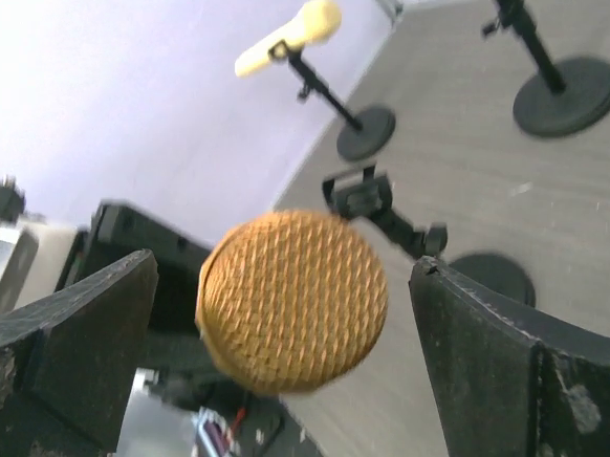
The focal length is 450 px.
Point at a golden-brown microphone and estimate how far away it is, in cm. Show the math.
Position in the image: (293, 284)
Edges: (206, 343), (377, 257)
Span in the image = √((377 − 206)² + (343 − 257)²) = 191 px
Physical span ≈ 4.5 cm
Depth = focal length × physical span / span in the image = 450 × 4.5 / 191 = 10.6 cm
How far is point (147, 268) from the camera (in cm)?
14.4
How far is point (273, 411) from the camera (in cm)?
57.9
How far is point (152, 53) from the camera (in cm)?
75.0
